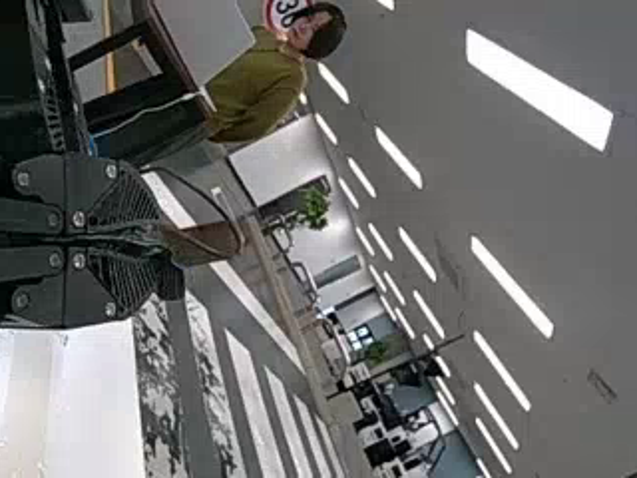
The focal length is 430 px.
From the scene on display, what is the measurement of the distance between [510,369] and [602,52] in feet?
15.579

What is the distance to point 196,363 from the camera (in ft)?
9.358

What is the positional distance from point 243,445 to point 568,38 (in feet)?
10.675

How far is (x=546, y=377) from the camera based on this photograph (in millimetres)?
4965

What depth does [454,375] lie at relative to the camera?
28.452 feet

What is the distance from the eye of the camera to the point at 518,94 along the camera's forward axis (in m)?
2.971

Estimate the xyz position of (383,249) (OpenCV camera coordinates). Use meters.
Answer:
(1.253, 0.216, 8.569)

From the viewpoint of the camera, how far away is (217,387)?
3.014 meters

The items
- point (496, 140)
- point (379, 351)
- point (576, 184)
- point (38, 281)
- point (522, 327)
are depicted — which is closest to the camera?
point (38, 281)

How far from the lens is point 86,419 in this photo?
18.08 inches

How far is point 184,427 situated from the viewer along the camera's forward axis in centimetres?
229.8

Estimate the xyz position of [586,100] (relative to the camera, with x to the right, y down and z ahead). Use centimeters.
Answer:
(147.9, -76.8, 244.3)

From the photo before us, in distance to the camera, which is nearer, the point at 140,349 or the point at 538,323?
the point at 140,349

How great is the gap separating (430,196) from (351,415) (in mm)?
3914

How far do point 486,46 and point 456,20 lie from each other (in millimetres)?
471

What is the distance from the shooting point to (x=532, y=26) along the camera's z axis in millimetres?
2679

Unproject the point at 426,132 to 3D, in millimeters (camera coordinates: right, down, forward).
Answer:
(1214, -1202, 4925)

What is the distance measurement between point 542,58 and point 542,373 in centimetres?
371.4

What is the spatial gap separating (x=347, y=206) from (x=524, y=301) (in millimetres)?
4823

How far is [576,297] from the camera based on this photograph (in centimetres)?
357.5

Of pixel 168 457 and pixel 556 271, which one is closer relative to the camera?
pixel 168 457

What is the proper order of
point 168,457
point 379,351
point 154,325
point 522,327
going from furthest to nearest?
1. point 379,351
2. point 522,327
3. point 154,325
4. point 168,457

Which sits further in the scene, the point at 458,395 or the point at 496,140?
the point at 458,395
